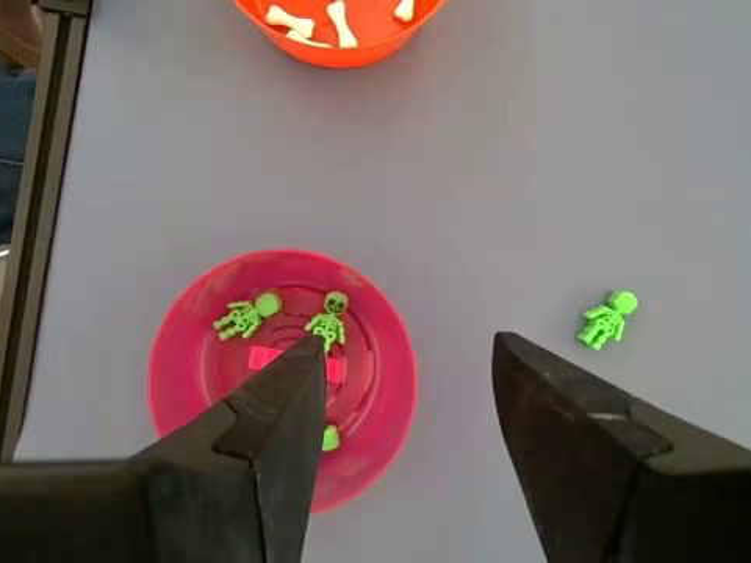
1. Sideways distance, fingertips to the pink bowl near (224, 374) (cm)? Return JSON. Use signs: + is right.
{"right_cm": -8.0}
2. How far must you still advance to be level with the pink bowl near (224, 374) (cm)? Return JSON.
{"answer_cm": 13.1}
